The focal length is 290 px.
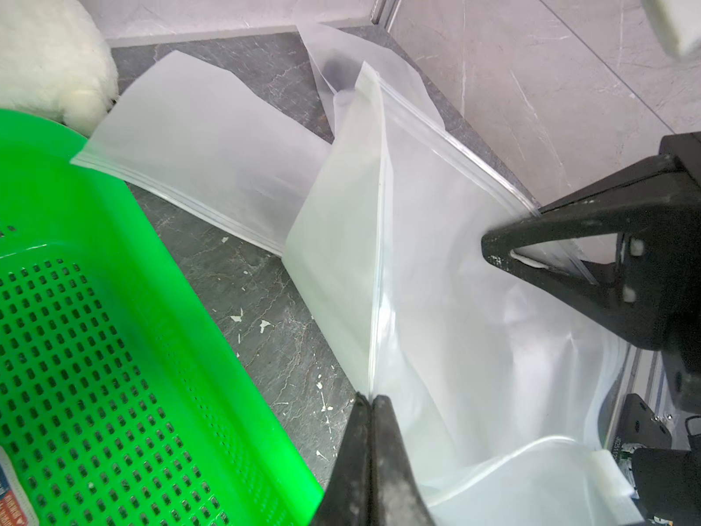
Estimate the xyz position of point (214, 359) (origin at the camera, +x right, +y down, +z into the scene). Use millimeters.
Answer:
(-74, 49, 170)

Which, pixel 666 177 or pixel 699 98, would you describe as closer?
pixel 666 177

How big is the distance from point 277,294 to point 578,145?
562 mm

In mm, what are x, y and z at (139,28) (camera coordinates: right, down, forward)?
(-263, -276, 378)

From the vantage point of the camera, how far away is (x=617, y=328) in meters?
0.118

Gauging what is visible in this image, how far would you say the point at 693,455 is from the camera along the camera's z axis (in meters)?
0.271

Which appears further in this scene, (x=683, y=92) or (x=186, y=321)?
(x=683, y=92)

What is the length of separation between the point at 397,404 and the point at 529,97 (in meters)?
0.586

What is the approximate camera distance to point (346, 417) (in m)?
0.275

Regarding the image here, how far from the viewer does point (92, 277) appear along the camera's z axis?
25.2 cm

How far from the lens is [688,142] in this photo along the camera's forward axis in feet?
0.341

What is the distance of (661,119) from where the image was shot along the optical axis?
0.402 meters

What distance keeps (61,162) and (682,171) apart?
1.062ft

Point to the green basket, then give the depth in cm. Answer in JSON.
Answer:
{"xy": [133, 213], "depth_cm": 18.9}

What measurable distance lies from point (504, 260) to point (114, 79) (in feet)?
1.221

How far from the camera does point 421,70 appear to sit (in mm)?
566

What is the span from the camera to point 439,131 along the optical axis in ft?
0.420

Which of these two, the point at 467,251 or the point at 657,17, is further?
the point at 467,251

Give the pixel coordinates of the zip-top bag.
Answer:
(430, 273)
